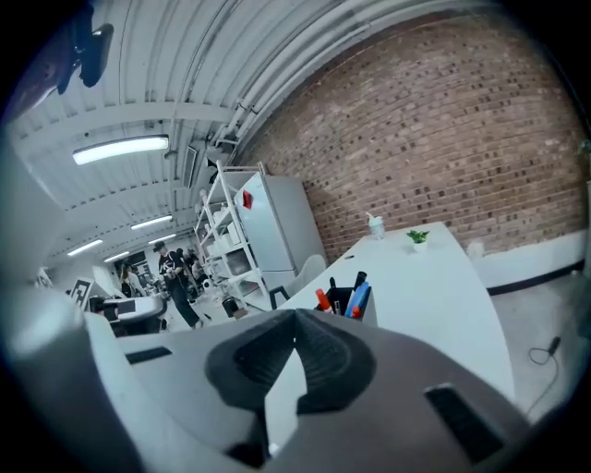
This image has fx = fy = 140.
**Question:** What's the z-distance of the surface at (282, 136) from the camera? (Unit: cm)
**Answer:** 150.4

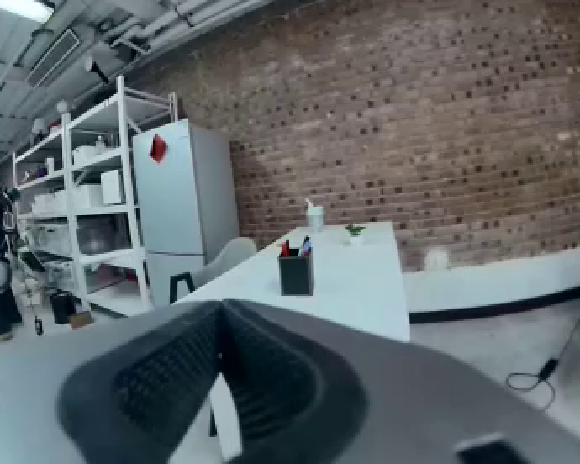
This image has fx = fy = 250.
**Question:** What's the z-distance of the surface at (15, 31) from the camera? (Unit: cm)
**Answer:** 101.9

